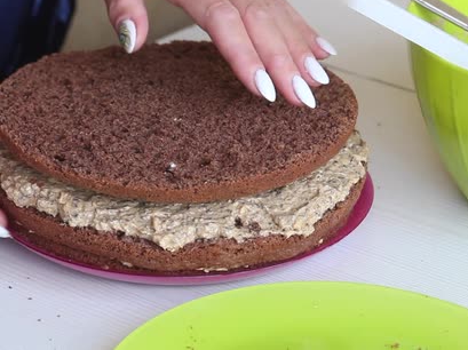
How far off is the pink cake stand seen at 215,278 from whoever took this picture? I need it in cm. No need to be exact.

85 centimetres

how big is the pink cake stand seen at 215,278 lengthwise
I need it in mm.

225 millimetres

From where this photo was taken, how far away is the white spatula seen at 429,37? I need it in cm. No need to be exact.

86 centimetres

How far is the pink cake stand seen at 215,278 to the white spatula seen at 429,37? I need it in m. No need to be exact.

0.19 metres

